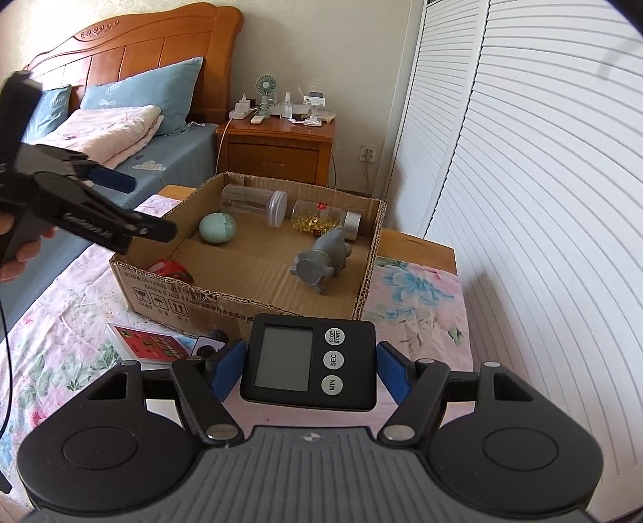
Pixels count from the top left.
Input: A hand reaching in from which edge of the photo is more likely to knock the red toy, right or left?
Output: Left
Input: To move the red toy toward the middle of the image, do I slide it right or left?
Output: Right
Input: If the photo is revealed on screen with a downward wipe, which of the red toy or the black digital timer shows up first?
Output: The red toy
Input: For someone behind the camera facing the same way, is the mint oval case at pixel (217, 229) on their right-hand side?
Output: No
